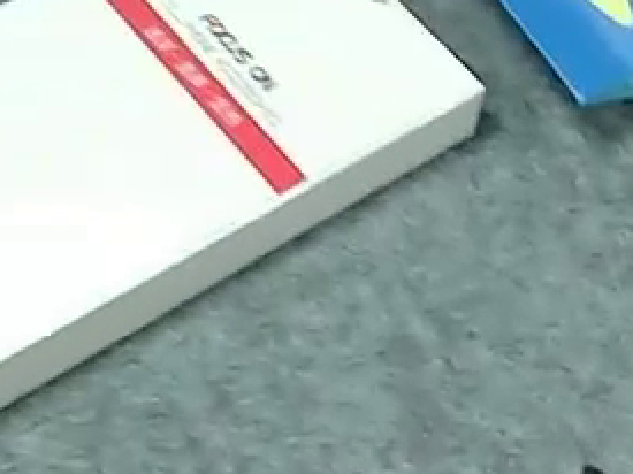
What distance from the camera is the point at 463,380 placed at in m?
0.274

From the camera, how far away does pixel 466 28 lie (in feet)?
1.129

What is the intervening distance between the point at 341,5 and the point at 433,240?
7.5 centimetres

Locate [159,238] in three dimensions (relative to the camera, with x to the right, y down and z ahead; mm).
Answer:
(-39, 1, 270)

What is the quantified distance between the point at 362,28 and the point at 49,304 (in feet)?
0.397

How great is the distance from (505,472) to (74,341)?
4.42 inches

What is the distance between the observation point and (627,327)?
0.285 metres

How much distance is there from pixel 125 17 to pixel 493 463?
0.524 feet

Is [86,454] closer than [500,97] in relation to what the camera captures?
Yes

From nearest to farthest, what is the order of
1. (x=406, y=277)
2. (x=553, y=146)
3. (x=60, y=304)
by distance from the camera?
(x=60, y=304), (x=406, y=277), (x=553, y=146)

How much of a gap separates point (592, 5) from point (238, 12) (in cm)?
10.3

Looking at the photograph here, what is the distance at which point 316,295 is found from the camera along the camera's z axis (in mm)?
286

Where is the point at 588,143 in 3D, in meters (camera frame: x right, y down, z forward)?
(0.085, -0.030, 0.321)

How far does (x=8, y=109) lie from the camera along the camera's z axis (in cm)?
28.7

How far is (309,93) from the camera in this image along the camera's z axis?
29.7cm

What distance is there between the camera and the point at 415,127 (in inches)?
11.65

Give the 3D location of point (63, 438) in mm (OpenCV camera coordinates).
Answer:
(-61, 49, 260)

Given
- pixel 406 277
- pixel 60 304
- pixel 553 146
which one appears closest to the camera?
pixel 60 304

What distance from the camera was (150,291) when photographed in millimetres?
269

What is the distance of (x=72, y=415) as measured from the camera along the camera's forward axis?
0.866 feet

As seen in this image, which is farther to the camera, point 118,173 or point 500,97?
point 500,97

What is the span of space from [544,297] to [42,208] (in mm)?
135

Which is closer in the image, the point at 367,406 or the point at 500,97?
the point at 367,406
